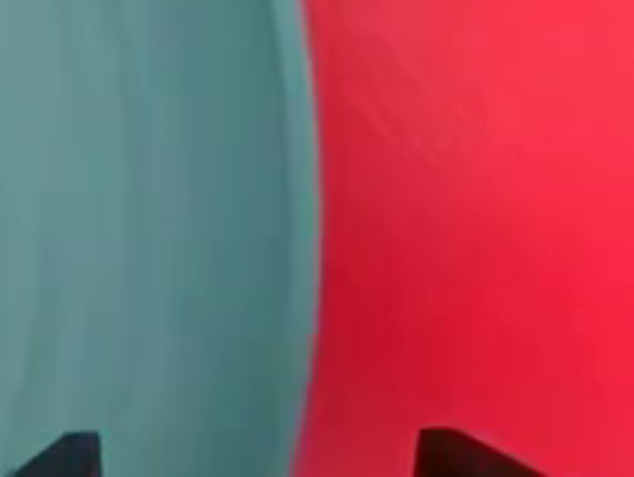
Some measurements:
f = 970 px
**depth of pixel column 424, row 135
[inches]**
5.7 inches.

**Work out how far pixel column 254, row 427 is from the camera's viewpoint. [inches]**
5.3 inches.

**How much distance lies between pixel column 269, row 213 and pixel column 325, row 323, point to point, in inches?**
0.9 inches.

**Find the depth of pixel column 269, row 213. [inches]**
5.2 inches.

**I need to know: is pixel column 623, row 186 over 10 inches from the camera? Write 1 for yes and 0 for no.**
0

